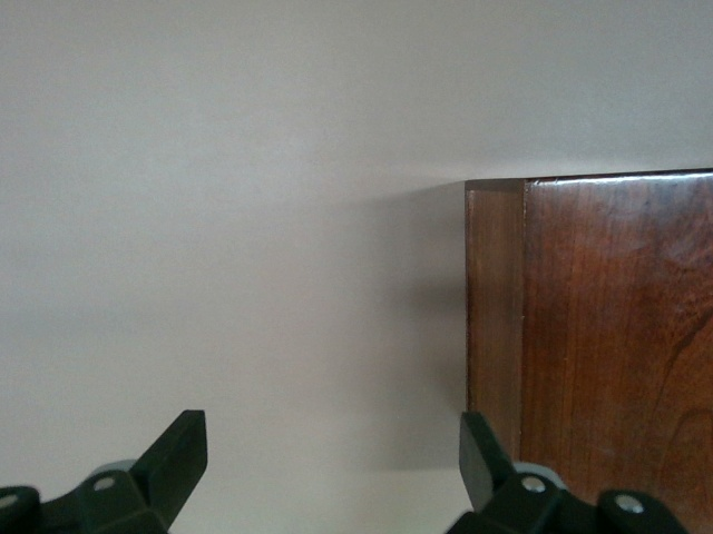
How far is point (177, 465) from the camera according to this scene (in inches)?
5.00

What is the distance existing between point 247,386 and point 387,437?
21.0cm

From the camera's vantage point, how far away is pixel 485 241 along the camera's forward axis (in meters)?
0.47

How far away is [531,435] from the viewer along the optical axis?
378 millimetres

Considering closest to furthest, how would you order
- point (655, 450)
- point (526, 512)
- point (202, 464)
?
point (526, 512), point (202, 464), point (655, 450)

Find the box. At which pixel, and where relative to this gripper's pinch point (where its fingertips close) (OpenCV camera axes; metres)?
[592, 334], offset (0.204, -0.010, 0.195)

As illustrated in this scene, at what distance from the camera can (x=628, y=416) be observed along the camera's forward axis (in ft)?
1.22

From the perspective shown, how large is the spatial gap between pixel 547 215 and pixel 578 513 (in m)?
0.28

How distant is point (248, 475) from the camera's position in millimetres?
631

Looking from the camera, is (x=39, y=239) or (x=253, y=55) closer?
(x=253, y=55)

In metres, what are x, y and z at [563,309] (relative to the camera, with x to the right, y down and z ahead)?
(0.168, 0.031, 0.355)

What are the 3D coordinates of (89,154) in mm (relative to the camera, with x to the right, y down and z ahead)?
(-345, -150, 546)

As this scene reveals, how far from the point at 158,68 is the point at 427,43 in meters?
0.33

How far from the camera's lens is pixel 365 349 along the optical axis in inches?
23.20

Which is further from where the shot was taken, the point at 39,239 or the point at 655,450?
the point at 39,239

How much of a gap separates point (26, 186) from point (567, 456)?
699 millimetres

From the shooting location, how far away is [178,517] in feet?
2.12

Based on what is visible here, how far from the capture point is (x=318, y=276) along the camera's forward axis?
571 mm
